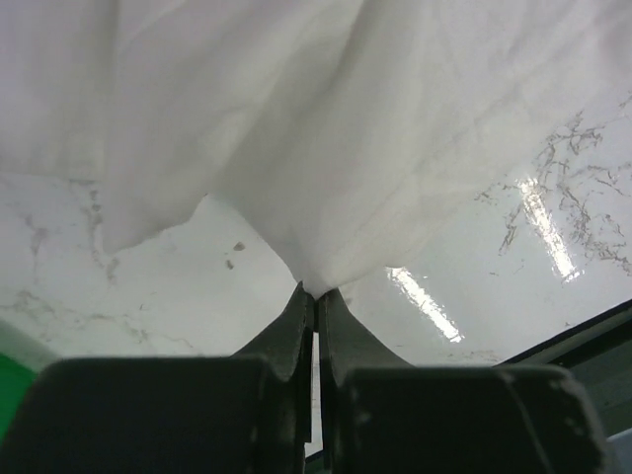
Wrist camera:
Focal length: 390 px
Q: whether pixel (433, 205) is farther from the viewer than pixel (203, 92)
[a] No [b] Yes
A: b
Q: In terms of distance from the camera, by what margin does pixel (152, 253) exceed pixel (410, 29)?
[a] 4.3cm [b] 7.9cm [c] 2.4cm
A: a
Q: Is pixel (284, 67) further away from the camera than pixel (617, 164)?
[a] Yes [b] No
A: b
